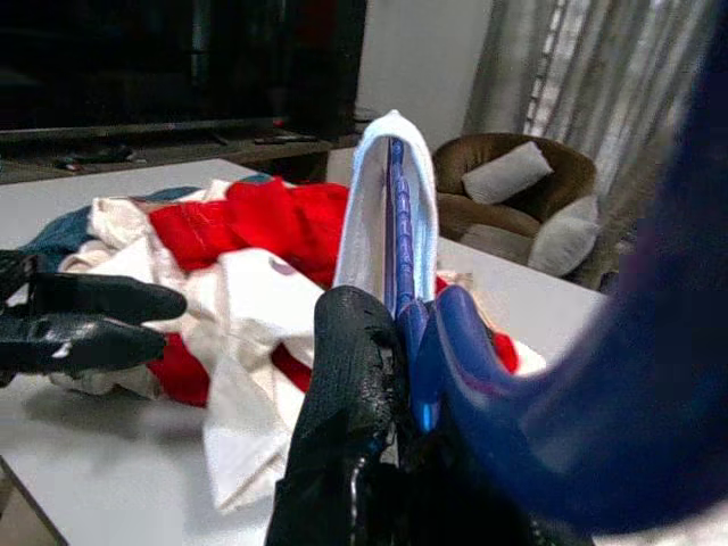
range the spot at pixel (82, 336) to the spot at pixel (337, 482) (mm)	185
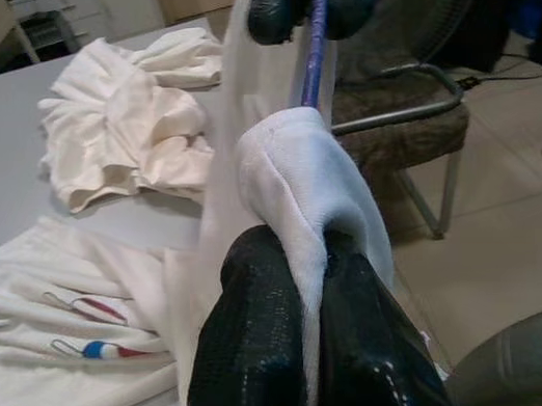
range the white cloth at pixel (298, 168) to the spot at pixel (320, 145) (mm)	8
